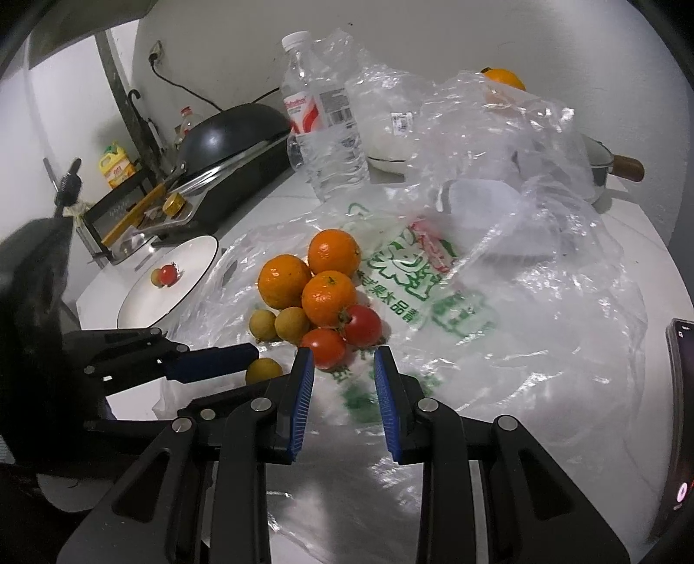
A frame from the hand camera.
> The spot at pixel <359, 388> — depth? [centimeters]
The spot at pixel <359, 388> sits about 15.3 centimeters away.
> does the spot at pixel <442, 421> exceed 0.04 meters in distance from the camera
Yes
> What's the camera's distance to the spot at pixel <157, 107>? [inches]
The spot at pixel <157, 107> sits about 28.5 inches away.
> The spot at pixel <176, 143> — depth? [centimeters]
Depth: 70.9 centimeters.
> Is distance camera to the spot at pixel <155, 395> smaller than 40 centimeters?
Yes
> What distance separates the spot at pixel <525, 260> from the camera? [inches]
The spot at pixel <525, 260> sits about 6.0 inches away.
